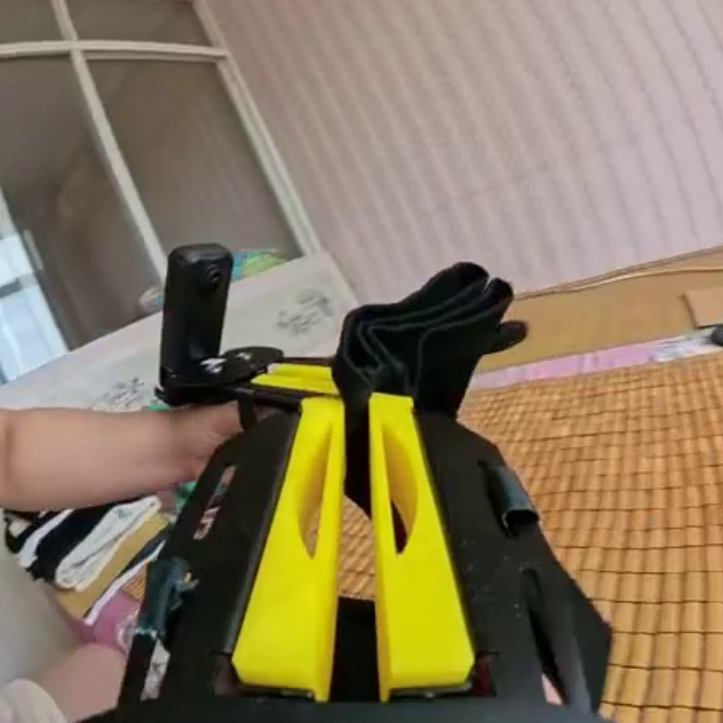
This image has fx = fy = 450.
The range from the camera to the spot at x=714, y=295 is 3.7 feet.
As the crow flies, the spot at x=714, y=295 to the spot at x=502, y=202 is 4.0 feet.
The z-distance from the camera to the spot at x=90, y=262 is 5.5 feet.
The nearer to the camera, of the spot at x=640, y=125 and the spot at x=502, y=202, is the spot at x=640, y=125.
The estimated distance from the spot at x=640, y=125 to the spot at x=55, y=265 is 8.4 feet.
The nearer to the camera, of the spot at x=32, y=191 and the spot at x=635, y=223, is the spot at x=32, y=191.
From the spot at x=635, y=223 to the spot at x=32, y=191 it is 8.7 feet.
